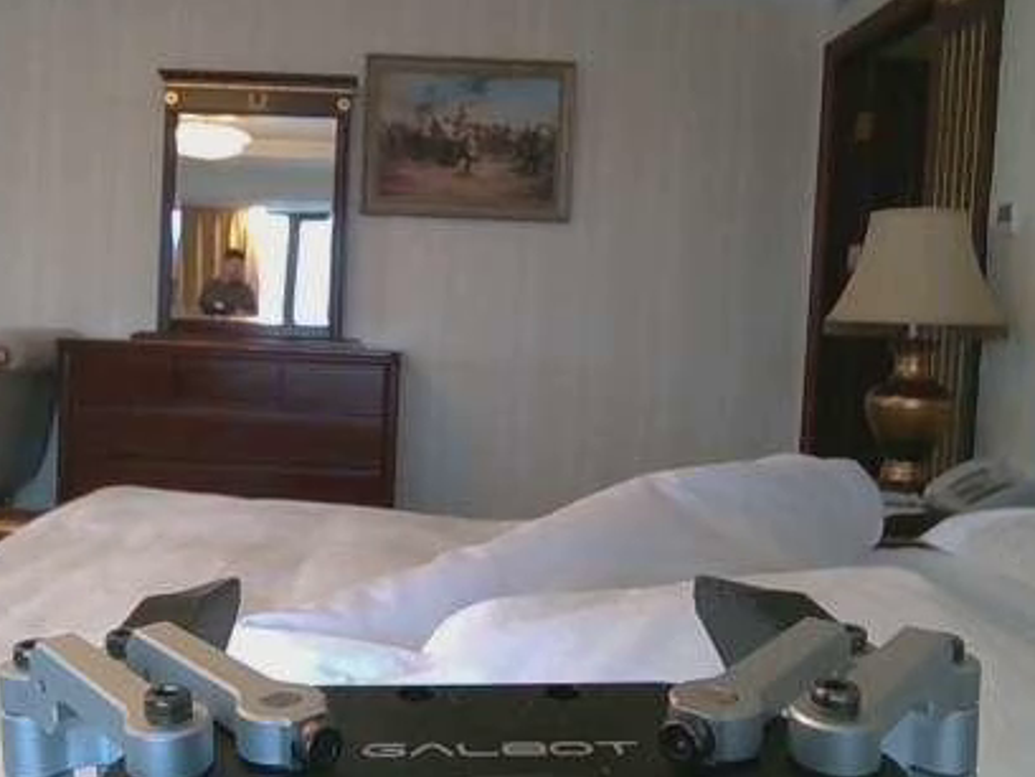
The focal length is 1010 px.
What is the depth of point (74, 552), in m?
1.43
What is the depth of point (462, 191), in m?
3.67
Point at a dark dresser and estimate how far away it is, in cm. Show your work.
Location: (234, 417)
Edges: (62, 416), (397, 422)
Size in pixels = √((397 - 62)² + (422 - 416)²) = 335 px
Physical size ≈ 108.4 cm
Distance from the camera = focal length × physical size / size in pixels = 1010 × 108.4 / 335 = 326.8 cm
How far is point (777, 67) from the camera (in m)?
3.66
